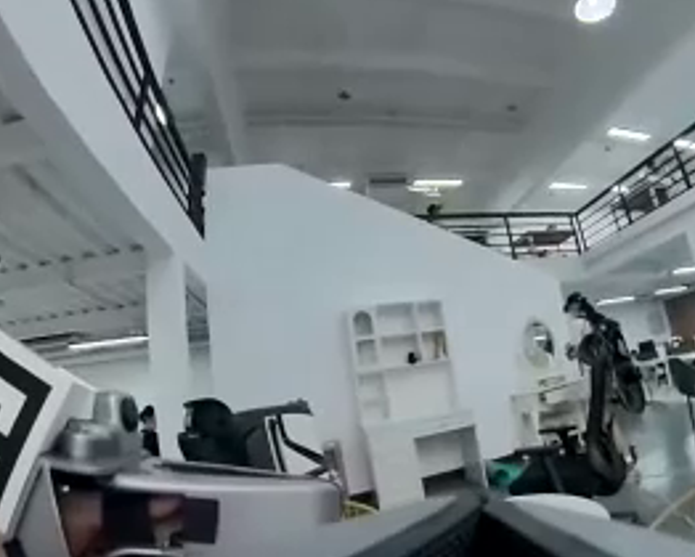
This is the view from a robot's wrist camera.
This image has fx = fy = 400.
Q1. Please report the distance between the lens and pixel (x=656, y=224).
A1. Approx. 410.4 cm.

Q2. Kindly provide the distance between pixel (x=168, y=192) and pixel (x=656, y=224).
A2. Approx. 535.6 cm.

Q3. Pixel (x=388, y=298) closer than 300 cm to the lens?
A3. No.

